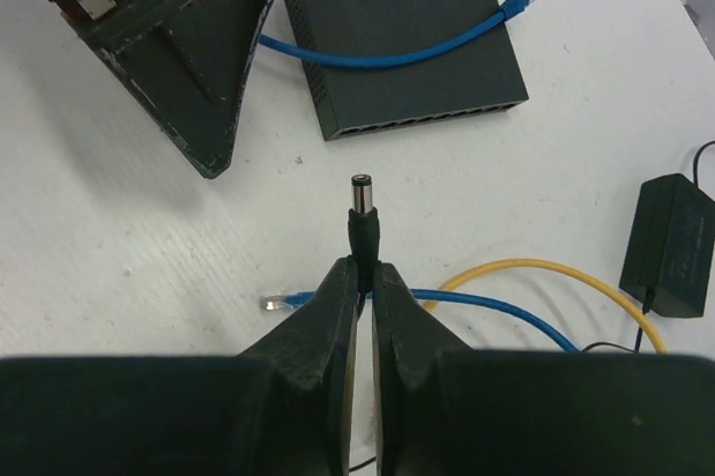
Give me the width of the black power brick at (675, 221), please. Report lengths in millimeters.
67 millimeters
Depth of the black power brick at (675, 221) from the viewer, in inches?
15.7 inches
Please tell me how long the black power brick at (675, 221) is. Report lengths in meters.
0.115 meters
